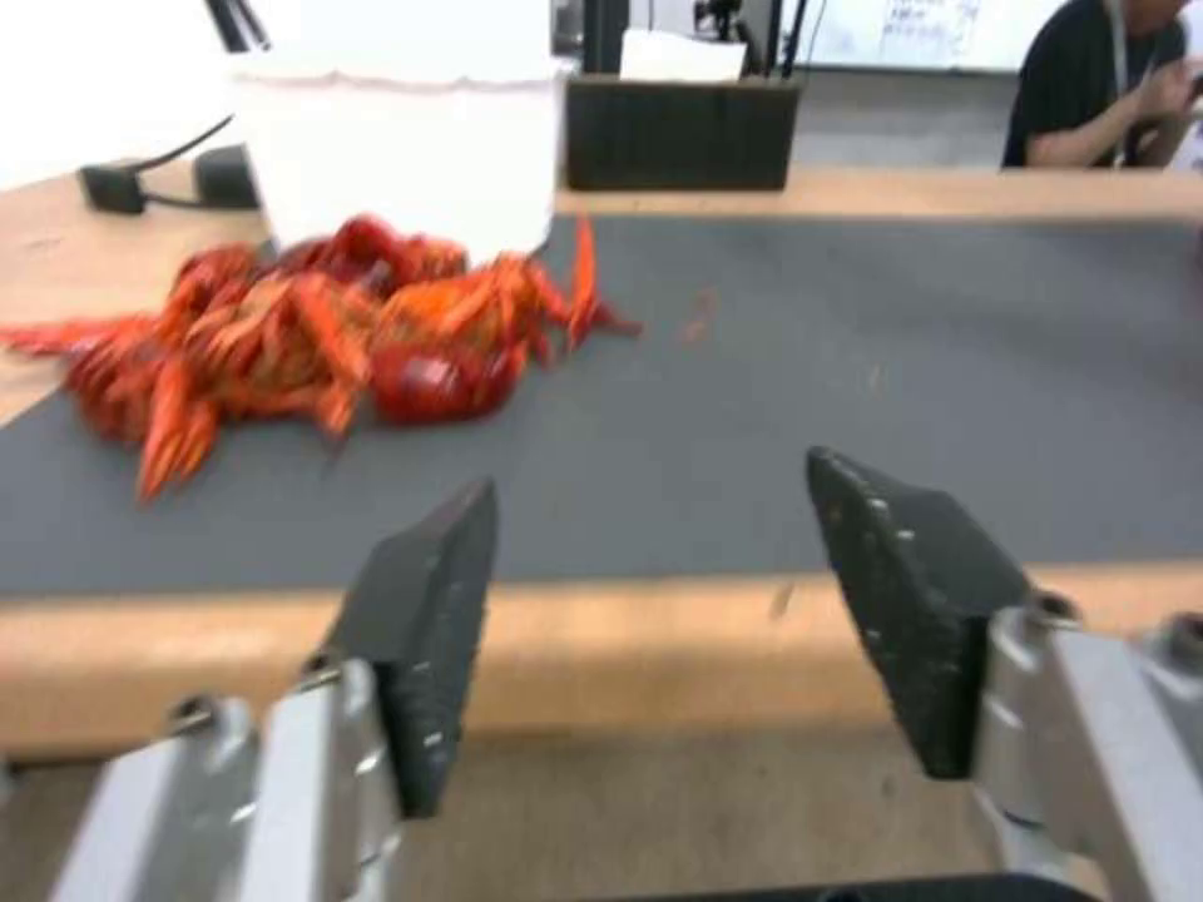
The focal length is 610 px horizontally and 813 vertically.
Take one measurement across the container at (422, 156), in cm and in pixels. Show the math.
True span ≈ 18.3 cm
Edge pixels: (248, 154), (556, 159)
Apparent span = √((556 - 248)² + (159 - 154)²) = 308 px
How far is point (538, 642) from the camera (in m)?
0.159
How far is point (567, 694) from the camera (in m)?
0.161
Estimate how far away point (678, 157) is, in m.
0.595
